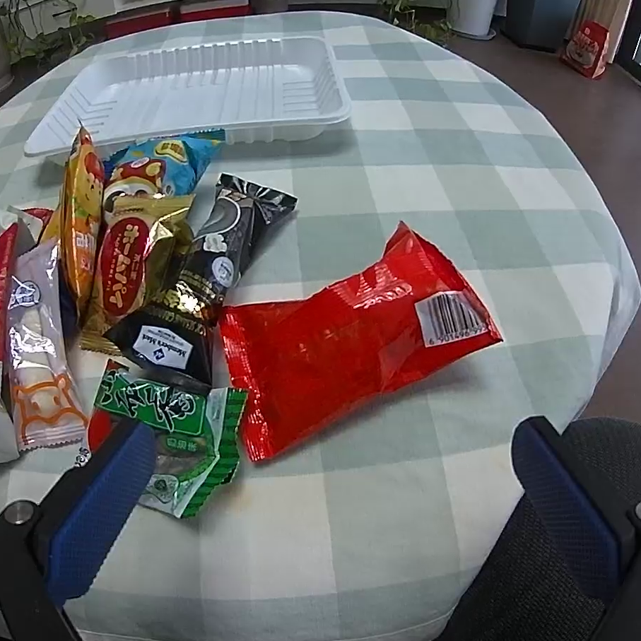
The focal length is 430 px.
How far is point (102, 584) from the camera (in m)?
0.133
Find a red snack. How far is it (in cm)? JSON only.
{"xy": [391, 324], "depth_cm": 17.5}
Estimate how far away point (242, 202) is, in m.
0.235
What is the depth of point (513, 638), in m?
0.117
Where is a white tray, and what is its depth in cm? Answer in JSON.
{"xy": [250, 88], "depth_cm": 38.4}
